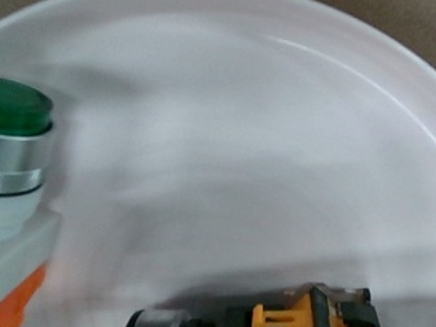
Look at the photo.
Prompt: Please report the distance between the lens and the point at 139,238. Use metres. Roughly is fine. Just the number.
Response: 0.16

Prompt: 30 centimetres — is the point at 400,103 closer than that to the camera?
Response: Yep.

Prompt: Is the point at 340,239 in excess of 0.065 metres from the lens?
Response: Yep.

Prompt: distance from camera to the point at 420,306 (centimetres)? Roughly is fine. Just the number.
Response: 15

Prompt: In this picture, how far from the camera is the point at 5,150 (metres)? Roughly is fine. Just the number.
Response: 0.13

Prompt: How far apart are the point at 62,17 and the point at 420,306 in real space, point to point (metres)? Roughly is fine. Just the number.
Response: 0.12

